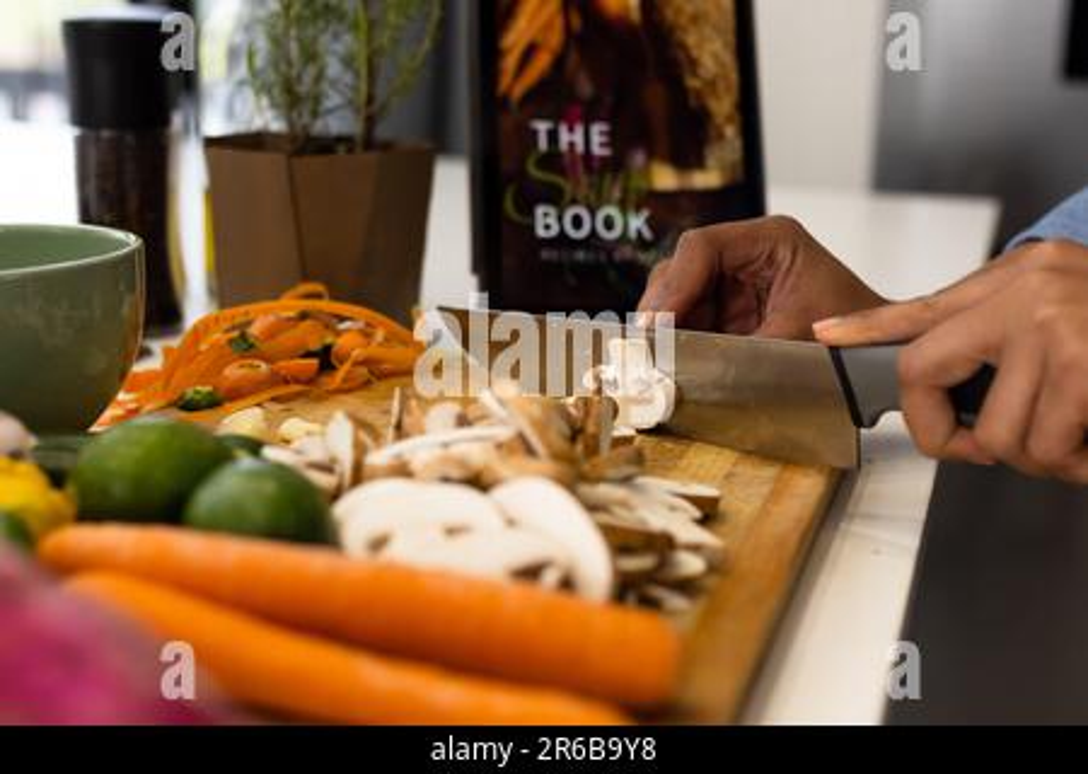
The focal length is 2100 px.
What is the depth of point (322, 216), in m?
1.061
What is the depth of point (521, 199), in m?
1.154
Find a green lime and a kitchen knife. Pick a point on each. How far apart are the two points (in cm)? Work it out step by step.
Green lime: pixel (143, 470), depth ≈ 69.6 cm
Kitchen knife: pixel (741, 383), depth ≈ 86.4 cm
Difference in the image plane ≈ 21.6 cm
Depth difference = 86.4 - 69.6 = 16.8 cm
Distance = √(difference in the image plane² + depth difference²) = √(21.6² + 16.8²) = 27.4 cm
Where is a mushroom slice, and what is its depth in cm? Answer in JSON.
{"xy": [477, 552], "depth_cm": 66.1}
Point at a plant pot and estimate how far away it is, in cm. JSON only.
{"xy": [320, 221], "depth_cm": 106.2}
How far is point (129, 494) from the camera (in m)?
0.694
